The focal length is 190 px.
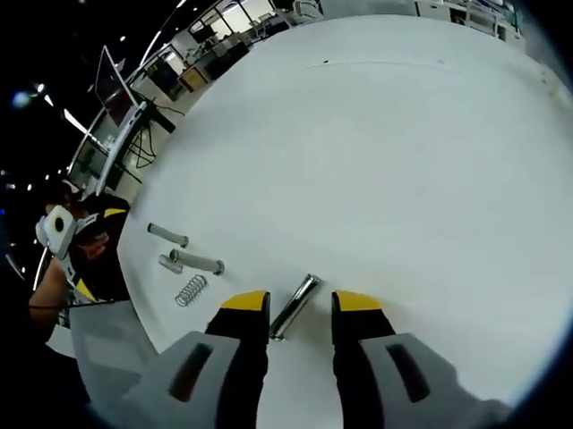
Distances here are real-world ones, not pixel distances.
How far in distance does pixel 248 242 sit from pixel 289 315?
0.083 m

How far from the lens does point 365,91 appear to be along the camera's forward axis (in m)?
0.200

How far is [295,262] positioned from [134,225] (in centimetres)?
45.6

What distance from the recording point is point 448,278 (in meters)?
0.094

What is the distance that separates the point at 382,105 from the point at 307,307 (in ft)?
0.738

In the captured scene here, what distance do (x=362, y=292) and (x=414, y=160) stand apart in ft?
0.394

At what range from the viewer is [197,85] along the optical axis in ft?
11.479

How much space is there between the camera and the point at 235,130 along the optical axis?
0.284 meters

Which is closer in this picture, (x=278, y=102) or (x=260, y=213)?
(x=260, y=213)

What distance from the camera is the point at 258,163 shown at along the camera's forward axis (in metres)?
0.220

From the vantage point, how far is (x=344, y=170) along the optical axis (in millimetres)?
166

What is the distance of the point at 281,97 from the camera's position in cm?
27.2

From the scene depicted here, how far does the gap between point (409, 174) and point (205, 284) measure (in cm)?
22.8

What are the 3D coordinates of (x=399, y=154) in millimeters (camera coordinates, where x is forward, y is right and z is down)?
(148, 96, -53)

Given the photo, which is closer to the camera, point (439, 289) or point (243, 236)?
point (439, 289)

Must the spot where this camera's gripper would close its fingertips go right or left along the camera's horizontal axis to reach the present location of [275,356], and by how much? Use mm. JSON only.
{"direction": "left", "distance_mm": 19}

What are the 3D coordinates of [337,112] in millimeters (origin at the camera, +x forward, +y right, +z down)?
(203, 52, -122)

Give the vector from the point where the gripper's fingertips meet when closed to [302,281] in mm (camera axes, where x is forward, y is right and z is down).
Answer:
(16, 2, -8)

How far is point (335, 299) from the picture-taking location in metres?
0.098

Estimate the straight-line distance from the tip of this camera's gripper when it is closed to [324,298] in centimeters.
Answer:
1.9

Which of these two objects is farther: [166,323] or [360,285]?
[166,323]

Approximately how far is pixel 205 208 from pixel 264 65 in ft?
1.451

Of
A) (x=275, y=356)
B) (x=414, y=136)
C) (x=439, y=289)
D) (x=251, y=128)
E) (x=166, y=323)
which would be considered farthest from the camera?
(x=251, y=128)

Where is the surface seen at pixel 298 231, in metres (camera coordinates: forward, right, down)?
(0.161, 0.004, 0.016)

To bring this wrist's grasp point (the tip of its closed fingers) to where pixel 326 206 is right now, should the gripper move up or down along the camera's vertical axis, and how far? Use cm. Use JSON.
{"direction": "up", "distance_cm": 6.8}

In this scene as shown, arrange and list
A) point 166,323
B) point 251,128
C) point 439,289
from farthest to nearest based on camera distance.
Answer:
point 251,128 > point 166,323 > point 439,289

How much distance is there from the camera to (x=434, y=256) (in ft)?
0.346
